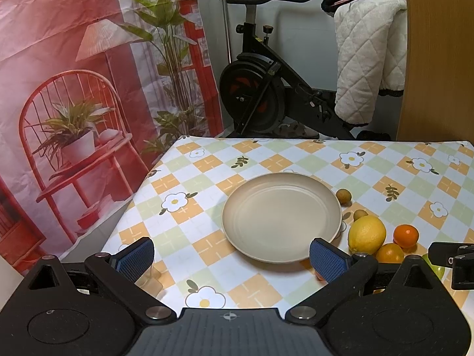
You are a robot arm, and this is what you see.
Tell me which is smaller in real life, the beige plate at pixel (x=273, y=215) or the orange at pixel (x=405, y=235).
the orange
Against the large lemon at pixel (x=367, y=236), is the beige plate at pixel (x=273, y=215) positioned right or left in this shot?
left
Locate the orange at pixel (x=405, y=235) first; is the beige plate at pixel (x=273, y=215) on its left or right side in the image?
left
